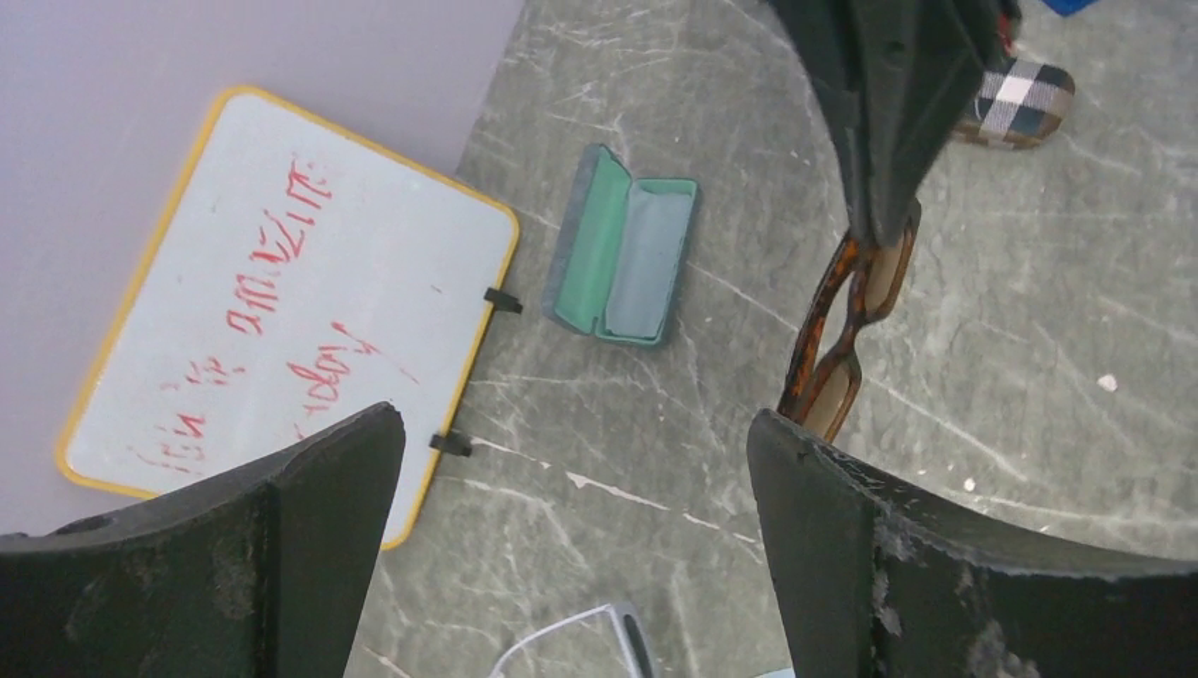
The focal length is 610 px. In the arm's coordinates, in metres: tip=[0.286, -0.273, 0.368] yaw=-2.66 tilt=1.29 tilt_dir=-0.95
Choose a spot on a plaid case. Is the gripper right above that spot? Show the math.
Plaid case: pixel (1012, 119)
Going straight down, the gripper lands at: (797, 525)
Gap right in the picture ≈ 0.186 m
Gap up in the picture ≈ 0.269 m
Picture right, in the arm's axes = (cos(yaw), sin(yaw)) = (cos(-2.66), sin(-2.66)) = (-0.886, -0.463)
Picture up, in the arm's axes = (-sin(yaw), cos(yaw)) = (0.463, -0.886)
Move = gap right · picture right + gap up · picture up = 0.186 · (-0.886, -0.463) + 0.269 · (0.463, -0.886) = (-0.040, -0.324) m
New position = tip + move = (0.286, -0.273) + (-0.040, -0.324) = (0.246, -0.597) m
Length of the move = √((-0.040)² + (-0.324)²) = 0.326 m
Lined up (within 0.02 m)? 0.326 ≥ 0.02, so no
